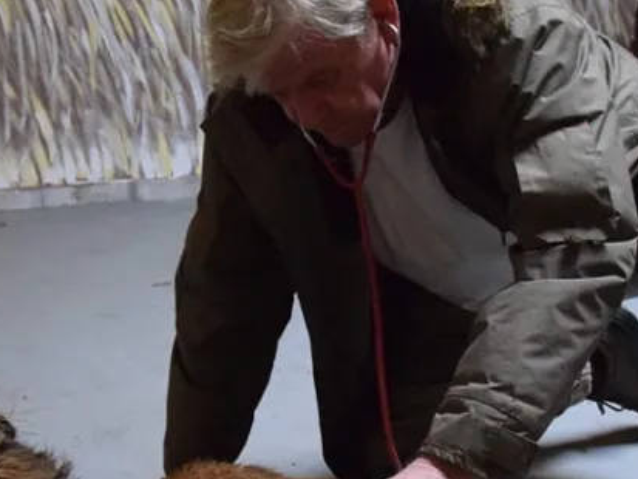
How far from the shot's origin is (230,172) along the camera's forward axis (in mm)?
2708

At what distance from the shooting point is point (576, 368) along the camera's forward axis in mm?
2323

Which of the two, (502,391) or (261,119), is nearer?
(502,391)

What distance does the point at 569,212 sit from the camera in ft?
7.79

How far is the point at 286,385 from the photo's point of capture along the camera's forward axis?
3.95 metres

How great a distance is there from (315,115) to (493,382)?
477 mm

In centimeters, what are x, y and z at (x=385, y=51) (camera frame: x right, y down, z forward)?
(10, -28, 236)

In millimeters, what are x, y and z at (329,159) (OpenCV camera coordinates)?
(18, -132, 2615)

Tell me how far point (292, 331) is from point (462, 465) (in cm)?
227

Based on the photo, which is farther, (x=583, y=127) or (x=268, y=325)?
(x=268, y=325)

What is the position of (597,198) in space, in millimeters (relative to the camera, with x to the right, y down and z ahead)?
(421, -62, 2382)

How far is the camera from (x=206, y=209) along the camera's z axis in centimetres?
279

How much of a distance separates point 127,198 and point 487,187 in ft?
12.3

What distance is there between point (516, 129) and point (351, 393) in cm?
73

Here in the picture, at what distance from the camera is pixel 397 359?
3.02m

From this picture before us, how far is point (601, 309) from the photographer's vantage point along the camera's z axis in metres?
2.34

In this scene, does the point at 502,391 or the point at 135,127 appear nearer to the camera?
the point at 502,391

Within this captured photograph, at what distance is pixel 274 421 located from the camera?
3.68 meters

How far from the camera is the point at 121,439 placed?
3.56 m

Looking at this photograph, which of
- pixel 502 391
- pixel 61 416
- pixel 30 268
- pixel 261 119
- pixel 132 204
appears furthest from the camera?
pixel 132 204

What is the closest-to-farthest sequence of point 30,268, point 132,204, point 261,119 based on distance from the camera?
1. point 261,119
2. point 30,268
3. point 132,204

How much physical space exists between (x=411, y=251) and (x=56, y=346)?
1689 millimetres

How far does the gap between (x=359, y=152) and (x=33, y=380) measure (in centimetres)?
164
